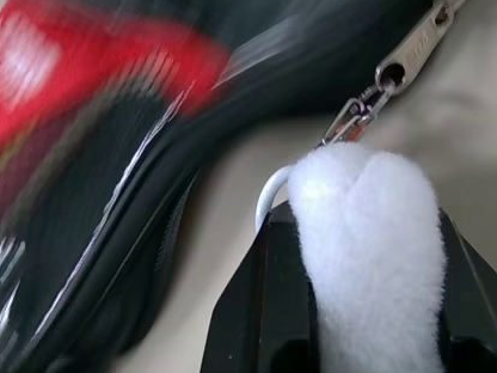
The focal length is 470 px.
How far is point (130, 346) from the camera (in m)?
0.159
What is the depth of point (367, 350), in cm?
6.0
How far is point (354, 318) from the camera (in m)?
0.062
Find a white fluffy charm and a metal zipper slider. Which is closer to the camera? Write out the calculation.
White fluffy charm: at (363, 203), depth: about 6.7 cm
Metal zipper slider: at (404, 74), depth: about 11.2 cm
Depths: 6.7 < 11.2
Answer: white fluffy charm
